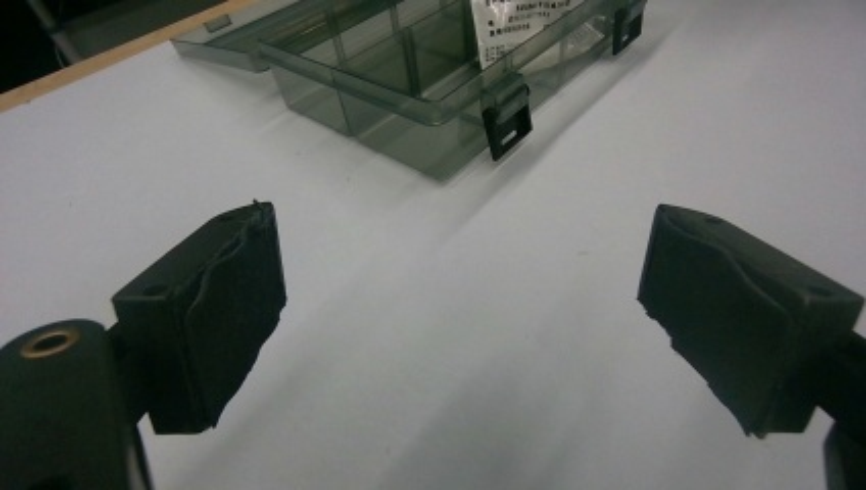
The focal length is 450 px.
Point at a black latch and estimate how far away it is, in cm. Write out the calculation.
Location: (507, 117)
Opposite edges: (503, 81), (510, 148)
Apparent span = sqrt((510 - 503)^2 + (148 - 81)^2) = 67 px
Real span: about 3.0 cm
Depth = focal length * real span / apparent span = 450 * 3.0 / 67 = 20.1 cm
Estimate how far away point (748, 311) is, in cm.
7.1
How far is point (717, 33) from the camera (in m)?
0.272
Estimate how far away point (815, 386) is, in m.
0.066
